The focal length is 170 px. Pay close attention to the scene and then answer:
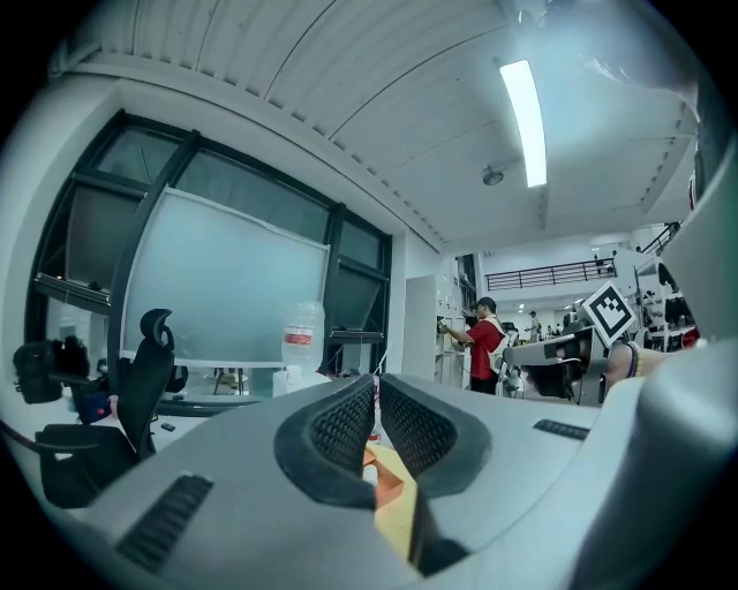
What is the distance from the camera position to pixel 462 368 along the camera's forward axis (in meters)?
1.827

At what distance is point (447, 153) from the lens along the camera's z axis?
1364 millimetres

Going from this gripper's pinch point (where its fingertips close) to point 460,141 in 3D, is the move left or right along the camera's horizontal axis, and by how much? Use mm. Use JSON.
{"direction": "right", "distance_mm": 822}

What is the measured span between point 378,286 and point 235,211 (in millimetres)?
1803

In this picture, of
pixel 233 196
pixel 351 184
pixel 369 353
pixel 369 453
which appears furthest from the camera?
pixel 369 353

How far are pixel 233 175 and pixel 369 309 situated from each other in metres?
2.118

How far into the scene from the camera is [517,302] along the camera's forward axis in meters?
6.419

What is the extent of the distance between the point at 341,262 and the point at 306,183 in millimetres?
915

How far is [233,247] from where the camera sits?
1.122 m

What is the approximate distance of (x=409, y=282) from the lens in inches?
84.13

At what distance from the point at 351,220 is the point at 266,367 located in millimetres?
1850

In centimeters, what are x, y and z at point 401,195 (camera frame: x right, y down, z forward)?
(39.9, -126.0, 205.0)

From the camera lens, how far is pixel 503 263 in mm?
6696

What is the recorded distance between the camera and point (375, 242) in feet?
8.097

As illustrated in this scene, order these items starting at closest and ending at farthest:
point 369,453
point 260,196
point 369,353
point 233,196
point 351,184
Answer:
point 369,453 → point 233,196 → point 260,196 → point 351,184 → point 369,353

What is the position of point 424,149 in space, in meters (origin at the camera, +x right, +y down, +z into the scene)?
(0.525, -1.400, 1.367)

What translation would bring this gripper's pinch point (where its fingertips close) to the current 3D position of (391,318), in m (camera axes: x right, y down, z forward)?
(0.256, 0.274, 2.087)

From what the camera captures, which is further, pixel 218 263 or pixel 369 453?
pixel 218 263

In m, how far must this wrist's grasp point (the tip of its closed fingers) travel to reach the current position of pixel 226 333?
1.450

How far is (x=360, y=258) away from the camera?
222.7cm

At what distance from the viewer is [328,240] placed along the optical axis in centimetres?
183.9

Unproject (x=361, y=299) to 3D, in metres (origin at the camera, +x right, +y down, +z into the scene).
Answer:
(-0.117, 0.076, 2.185)

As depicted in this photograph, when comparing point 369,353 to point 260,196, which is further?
point 369,353

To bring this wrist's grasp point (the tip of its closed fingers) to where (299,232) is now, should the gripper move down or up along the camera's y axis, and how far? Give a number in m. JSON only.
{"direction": "up", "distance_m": 0.672}

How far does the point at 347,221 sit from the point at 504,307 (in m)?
8.369

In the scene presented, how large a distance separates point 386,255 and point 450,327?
130.1cm
